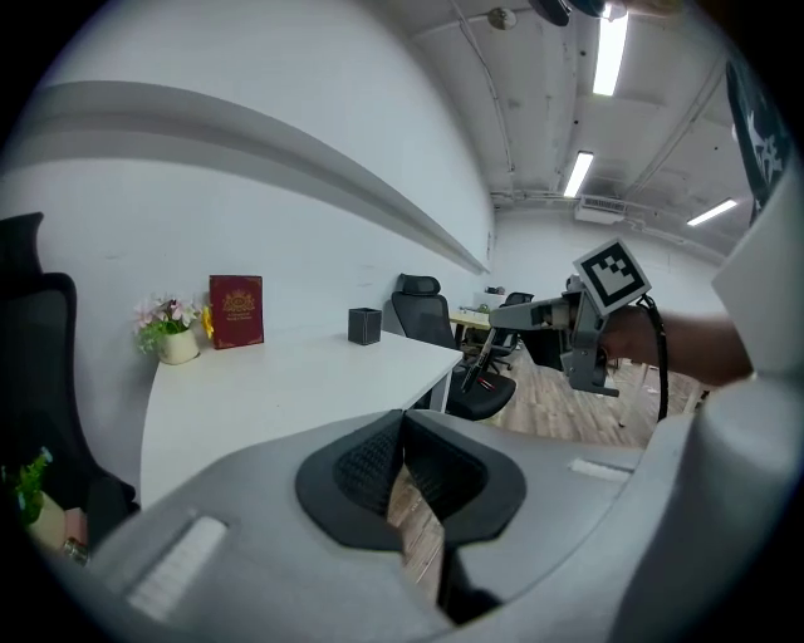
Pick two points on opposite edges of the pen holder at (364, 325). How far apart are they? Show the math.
Actual span ~ 11.6 cm
Edges: (348, 326), (381, 326)
Span in the image = 381 - 348 = 33 px
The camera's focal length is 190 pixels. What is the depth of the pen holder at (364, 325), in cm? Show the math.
Distance from the camera = focal length * actual span / span in the image = 190 * 11.6 / 33 = 66.8 cm
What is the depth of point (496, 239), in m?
3.939
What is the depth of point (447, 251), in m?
2.054
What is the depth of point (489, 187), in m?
3.156
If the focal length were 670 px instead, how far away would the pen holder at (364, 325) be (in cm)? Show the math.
Distance from the camera = focal length * actual span / span in the image = 670 * 11.6 / 33 = 235.5 cm
